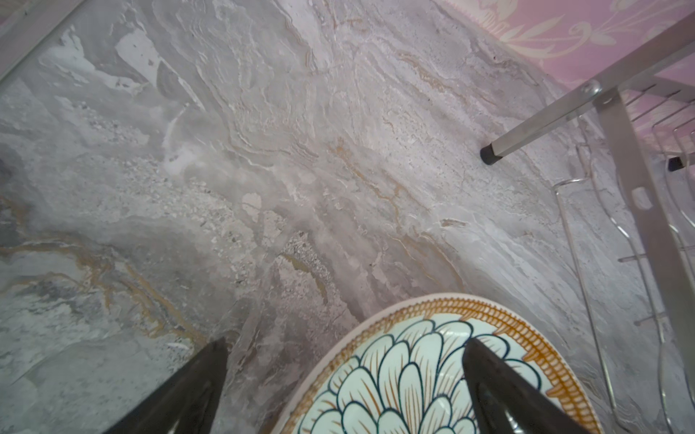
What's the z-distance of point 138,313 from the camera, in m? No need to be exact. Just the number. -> 0.12
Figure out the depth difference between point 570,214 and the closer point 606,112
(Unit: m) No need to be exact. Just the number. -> 0.09
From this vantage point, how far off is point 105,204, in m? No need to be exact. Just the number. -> 0.13
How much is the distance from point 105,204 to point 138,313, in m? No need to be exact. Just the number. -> 0.06
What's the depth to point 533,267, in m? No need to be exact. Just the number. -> 0.21
